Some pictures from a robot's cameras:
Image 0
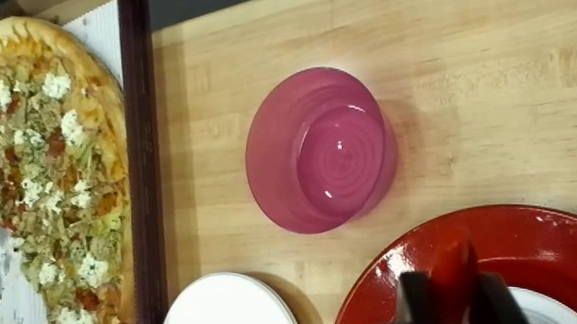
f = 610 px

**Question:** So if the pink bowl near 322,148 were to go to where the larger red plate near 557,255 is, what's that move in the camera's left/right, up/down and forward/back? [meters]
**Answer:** right 0.15, down 0.08, back 0.10

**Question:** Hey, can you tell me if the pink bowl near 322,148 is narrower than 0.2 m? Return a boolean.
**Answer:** true

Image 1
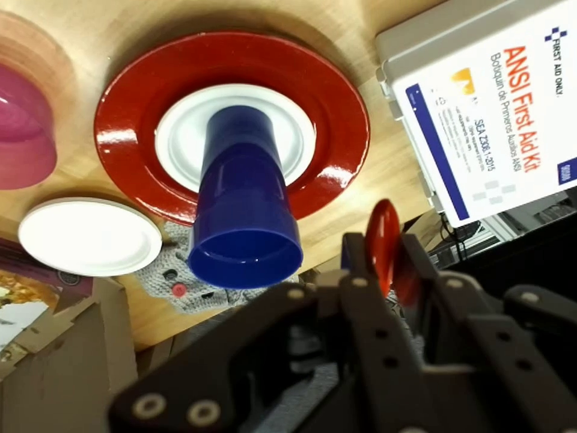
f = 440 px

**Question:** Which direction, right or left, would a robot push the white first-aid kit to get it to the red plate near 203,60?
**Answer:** left

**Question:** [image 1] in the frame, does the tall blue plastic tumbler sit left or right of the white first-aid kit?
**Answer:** left

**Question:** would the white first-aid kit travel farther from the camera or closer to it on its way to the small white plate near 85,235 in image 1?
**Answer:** farther

